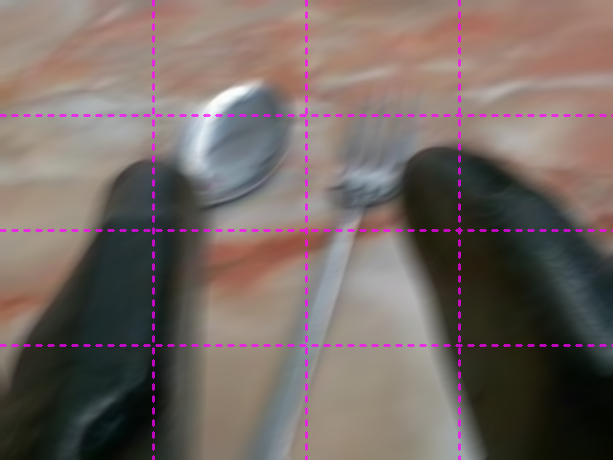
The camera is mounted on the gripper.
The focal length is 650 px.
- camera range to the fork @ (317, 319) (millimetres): 187
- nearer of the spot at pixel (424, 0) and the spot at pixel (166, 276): spot at pixel (166, 276)
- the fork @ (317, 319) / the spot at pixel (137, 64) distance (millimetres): 199
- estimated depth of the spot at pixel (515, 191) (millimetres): 80
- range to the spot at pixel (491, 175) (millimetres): 85
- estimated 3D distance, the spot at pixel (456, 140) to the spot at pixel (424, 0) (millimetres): 139
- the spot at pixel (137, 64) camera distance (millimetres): 324
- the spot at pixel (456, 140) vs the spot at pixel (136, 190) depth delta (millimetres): 166
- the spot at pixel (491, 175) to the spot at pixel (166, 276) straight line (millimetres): 44
